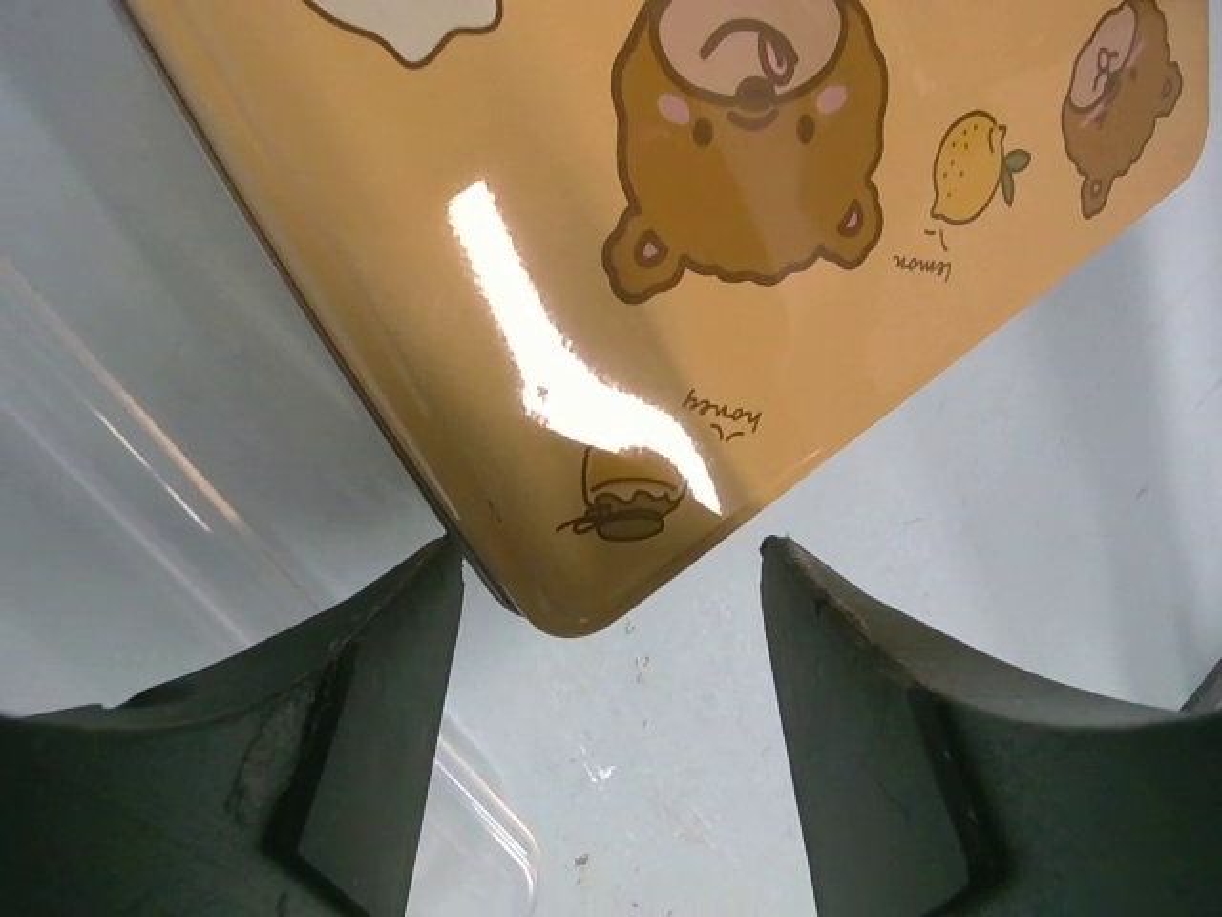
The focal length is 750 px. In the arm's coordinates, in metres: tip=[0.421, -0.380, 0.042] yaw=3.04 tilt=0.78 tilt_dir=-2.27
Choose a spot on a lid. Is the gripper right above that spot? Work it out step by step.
Lid: pixel (625, 253)
Spot straight below the gripper: (608, 553)
Offset right in the picture ≈ -0.009 m, ignoring height (the point only appears right of the landing spot because of the viewpoint)
Offset up in the picture ≈ 0.057 m
Picture right, in the arm's axes = (cos(yaw), sin(yaw)) = (cos(3.04), sin(3.04)) = (-0.995, 0.101)
Picture up, in the arm's axes = (-sin(yaw), cos(yaw)) = (-0.101, -0.995)
Move = offset right · picture right + offset up · picture up = -0.009 · (-0.995, 0.101) + 0.057 · (-0.101, -0.995) = (0.003, -0.058) m
Target = tip + move = (0.421, -0.380) + (0.003, -0.058) = (0.424, -0.438) m
Distance to move = √(0.003² + (-0.058)²) = 0.058 m
Lined up (within 0.02 m)? 0.058 ≥ 0.02, so no
